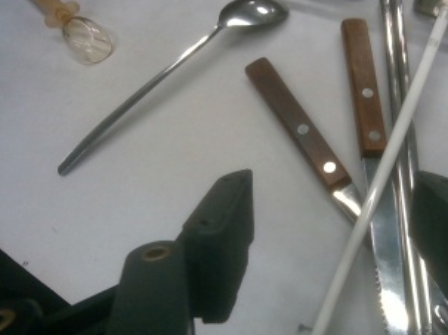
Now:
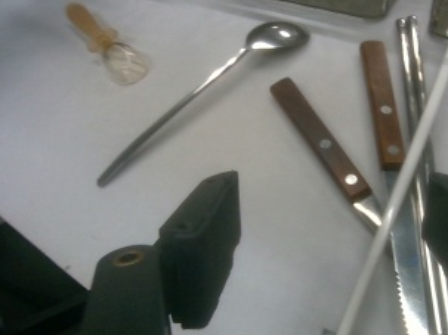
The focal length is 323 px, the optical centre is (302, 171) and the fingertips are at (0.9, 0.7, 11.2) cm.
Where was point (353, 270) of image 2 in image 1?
[331, 263]
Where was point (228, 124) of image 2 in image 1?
[200, 108]
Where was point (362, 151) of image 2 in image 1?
[342, 137]
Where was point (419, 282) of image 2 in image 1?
[398, 275]
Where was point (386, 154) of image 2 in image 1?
[367, 140]
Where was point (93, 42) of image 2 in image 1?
[52, 15]
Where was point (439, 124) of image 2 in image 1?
[423, 109]
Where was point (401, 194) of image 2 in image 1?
[382, 182]
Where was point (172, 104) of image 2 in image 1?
[140, 85]
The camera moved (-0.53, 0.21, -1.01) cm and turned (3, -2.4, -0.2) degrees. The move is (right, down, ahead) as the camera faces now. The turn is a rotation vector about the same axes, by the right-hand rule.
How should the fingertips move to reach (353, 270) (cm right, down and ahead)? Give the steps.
Match in image 1: (331, 263)
Lens distortion: small
Without the rotation = (331, 263) rotated by (-3, 2.4, 0.2) degrees = (345, 282)
Disparity in y = 282 − 270 = 12 px
Pixels from centre = 282 − 171 = 111 px
Depth = (focal length × move down − pixels from centre × move ahead) ÷ disparity = (323 × 0.21 − 111 × (-1.01)) ÷ 12 = (67.83 − (-112.11)) ÷ 12 = 179.94 ÷ 12 = 15.0 cm
Right of the camera = (x − centre x) × depth ÷ focal length = (353 − 302) × 15.0 ÷ 323 = 2.4 cm
Down from the camera = (y − centre y) × depth ÷ focal length = (270 − 171) × 15.0 ÷ 323 = 4.6 cm
From the fingertips = (right, down, depth) − fingertips = (2.4, 4.6, 15.0) − (0.9, 0.7, 11.2) = (1.5, 3.9, 3.8) cm
Would closing now pinch that exact spot? no
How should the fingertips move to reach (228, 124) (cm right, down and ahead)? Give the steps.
Match in image 1: (200, 108)
Lens distortion: small
Without the rotation = (200, 108) rotated by (-3, 2.4, 0.2) degrees = (216, 126)
Disparity in x = 216 − 228 = -12 px
Pixels from centre = 216 − 302 = -86 px
Depth = (focal length × move right − pixels from centre × move ahead) ÷ disparity = (323 × (-0.53) − (-86) × (-1.01)) ÷ (-12) = (-171.19 − 86.86) ÷ (-12) = -258.05 ÷ (-12) = 21.5 cm
Right of the camera = (x − centre x) × depth ÷ focal length = (228 − 302) × 21.5 ÷ 323 = -4.9 cm
Down from the camera = (y − centre y) × depth ÷ focal length = (124 − 171) × 21.5 ÷ 323 = -3.1 cm
From the fingertips = (right, down, depth) − fingertips = (-4.9, -3.1, 21.5) − (0.9, 0.7, 11.2) = (-5.8, -3.8, 10.3) cm
Would closing now pinch that exact spot? no
